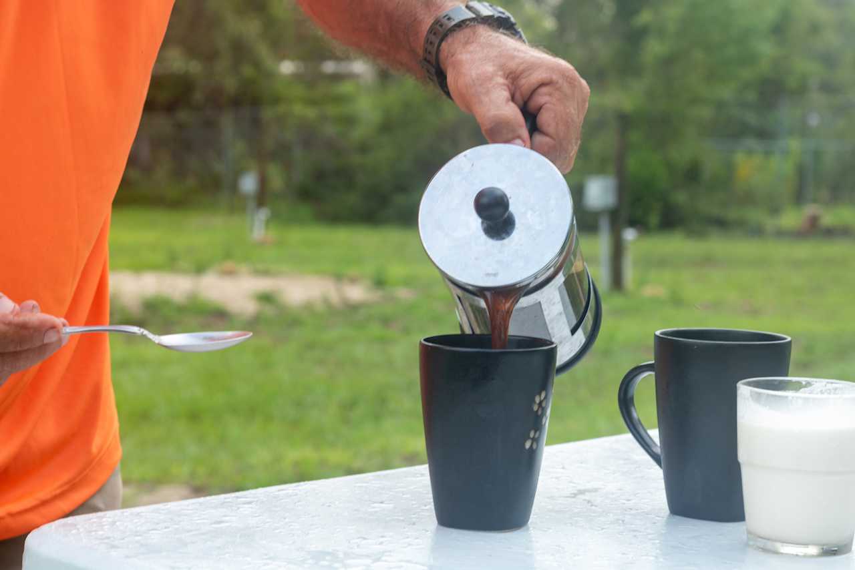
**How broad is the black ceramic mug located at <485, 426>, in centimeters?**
around 7.7 cm

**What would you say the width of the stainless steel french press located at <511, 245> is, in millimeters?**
around 93 mm

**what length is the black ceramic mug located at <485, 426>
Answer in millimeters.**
around 123 mm

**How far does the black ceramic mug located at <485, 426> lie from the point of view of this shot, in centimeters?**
around 104.6 cm

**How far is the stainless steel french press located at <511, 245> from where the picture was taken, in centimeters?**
around 104.0 cm

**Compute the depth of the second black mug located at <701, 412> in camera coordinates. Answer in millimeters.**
around 1099 mm

